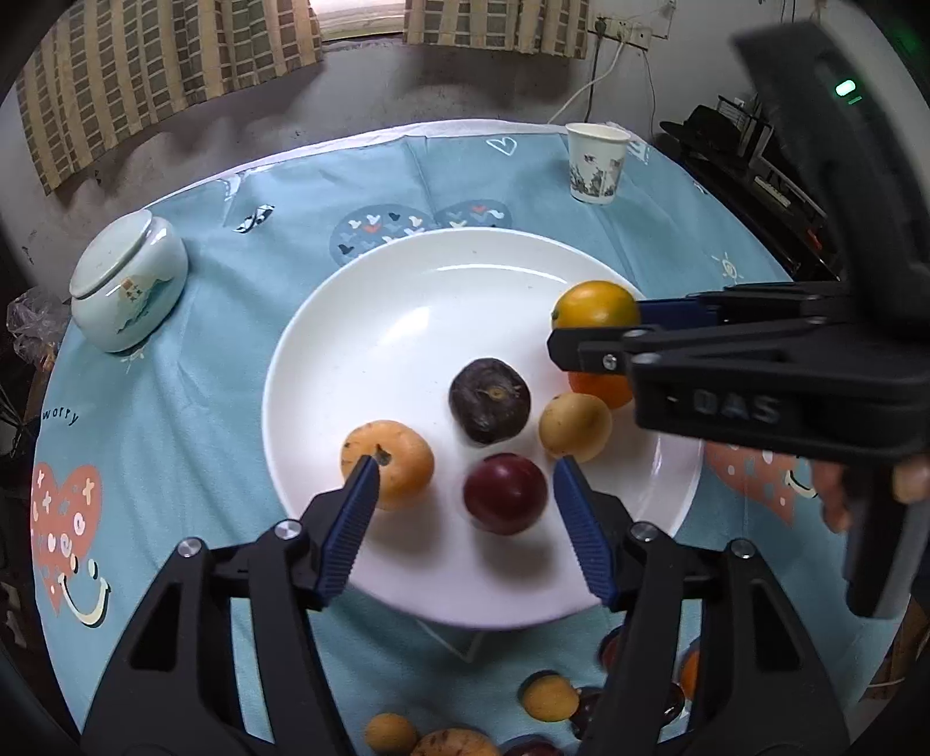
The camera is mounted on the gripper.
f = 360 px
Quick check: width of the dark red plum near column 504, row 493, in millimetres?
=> 37
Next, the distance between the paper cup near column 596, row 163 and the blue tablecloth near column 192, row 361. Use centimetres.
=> 40.6
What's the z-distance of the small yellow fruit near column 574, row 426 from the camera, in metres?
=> 0.165
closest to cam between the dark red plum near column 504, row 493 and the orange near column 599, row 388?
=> dark red plum
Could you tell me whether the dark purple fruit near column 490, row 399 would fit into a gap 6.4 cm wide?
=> yes
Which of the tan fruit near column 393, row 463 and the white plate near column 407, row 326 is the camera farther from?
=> white plate
